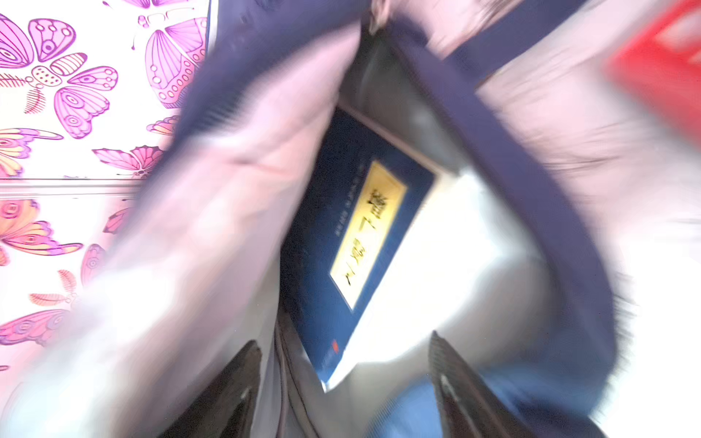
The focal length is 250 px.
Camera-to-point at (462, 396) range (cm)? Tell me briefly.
Approximately 7.3 centimetres.
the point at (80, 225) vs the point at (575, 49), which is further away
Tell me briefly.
It would be the point at (80, 225).
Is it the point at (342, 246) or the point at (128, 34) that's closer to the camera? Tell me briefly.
The point at (342, 246).
